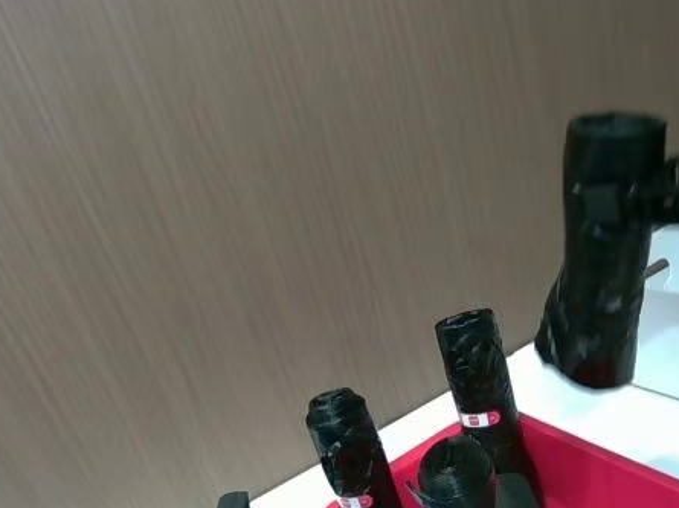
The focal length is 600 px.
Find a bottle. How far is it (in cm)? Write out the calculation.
Pixel: (341, 427)
Endpoints: (339, 500), (392, 481)
Apparent span = sqrt((392 - 339)^2 + (500 - 481)^2) = 56 px
True span ≈ 3.8 cm
Depth = focal length * true span / apparent span = 600 * 3.8 / 56 = 40.7 cm
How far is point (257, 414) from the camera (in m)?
0.586
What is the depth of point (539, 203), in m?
0.694
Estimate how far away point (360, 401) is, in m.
0.398
